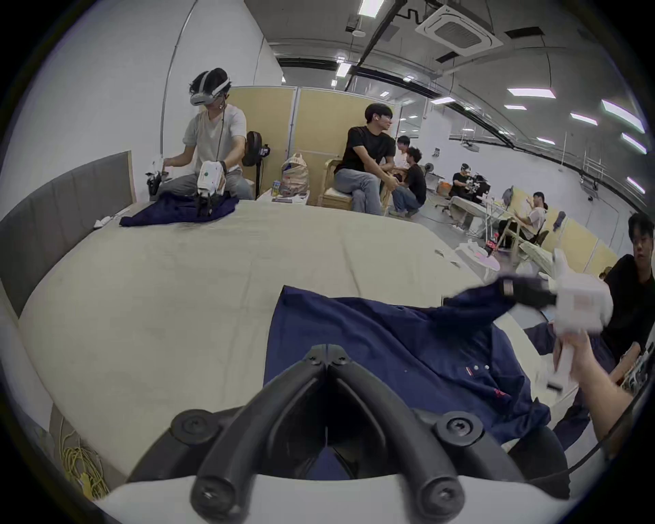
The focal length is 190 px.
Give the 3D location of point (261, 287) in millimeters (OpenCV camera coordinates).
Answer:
(-160, 60, 447)

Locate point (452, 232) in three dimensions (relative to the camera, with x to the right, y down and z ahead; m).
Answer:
(2.158, -0.529, 2.865)

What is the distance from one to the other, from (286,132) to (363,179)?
1.007m

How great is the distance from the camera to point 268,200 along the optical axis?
148.6 cm

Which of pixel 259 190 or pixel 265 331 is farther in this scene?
pixel 259 190

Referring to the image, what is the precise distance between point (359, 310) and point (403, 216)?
9.601 ft

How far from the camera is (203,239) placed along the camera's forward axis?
0.591m

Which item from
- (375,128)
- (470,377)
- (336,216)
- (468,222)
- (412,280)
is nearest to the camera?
(470,377)

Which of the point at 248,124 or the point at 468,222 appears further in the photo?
the point at 468,222

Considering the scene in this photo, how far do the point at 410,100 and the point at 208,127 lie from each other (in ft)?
25.400

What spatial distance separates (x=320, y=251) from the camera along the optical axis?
63.0 centimetres

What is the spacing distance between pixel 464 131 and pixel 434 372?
963.4 cm

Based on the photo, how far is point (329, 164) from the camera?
4.847 ft

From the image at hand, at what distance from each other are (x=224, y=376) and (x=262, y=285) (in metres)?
0.240

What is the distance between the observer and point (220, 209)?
2.549 feet

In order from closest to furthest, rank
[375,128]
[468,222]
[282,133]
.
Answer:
1. [375,128]
2. [282,133]
3. [468,222]

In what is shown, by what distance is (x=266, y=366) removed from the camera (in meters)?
0.286

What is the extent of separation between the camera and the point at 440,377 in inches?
11.53

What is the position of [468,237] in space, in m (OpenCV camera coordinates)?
(2.491, -0.453, 2.831)

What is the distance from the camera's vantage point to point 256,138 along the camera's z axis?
141.8 centimetres

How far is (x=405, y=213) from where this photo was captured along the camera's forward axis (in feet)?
9.561

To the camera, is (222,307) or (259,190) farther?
(259,190)

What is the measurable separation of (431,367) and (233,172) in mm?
1459
